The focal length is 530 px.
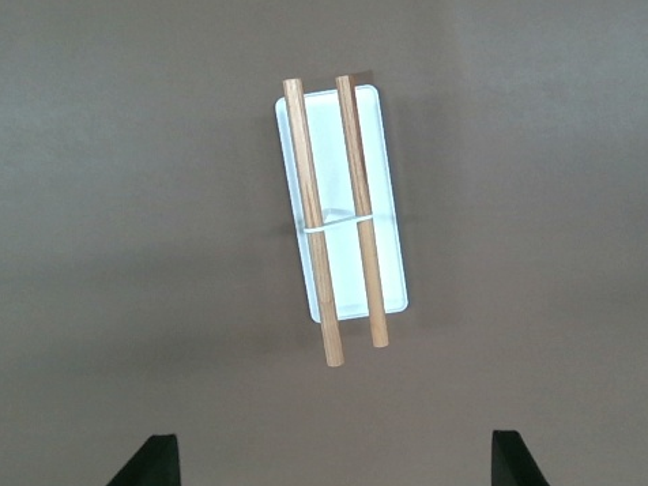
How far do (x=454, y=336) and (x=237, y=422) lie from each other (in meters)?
0.26

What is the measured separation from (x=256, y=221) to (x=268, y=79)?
0.479 feet

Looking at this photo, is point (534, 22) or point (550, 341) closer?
point (534, 22)

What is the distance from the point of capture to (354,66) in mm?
534

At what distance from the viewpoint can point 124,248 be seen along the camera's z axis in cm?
58.4

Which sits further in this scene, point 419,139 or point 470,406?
point 470,406

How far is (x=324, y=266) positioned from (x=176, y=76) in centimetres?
26.6

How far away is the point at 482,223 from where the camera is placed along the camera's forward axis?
551mm

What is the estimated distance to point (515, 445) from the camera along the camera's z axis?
0.438 feet

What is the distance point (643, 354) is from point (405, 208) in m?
0.32

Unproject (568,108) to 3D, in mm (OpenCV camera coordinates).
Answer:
(253, -140, 524)

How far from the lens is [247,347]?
1.947ft

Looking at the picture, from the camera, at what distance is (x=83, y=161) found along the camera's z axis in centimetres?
57.2

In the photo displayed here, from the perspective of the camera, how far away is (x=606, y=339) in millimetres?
562

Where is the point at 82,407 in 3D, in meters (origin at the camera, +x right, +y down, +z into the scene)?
(-0.271, 0.186, 0.619)

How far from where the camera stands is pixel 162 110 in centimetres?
55.7

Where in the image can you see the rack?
(341, 217)
